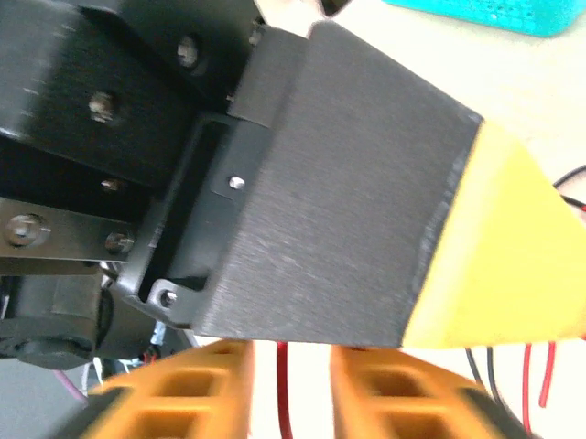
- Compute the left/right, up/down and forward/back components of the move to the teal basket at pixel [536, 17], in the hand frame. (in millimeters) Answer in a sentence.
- In the tool frame, the teal basket is offset from the fingertips by 180 mm to the right, 85 mm up and 240 mm forward.
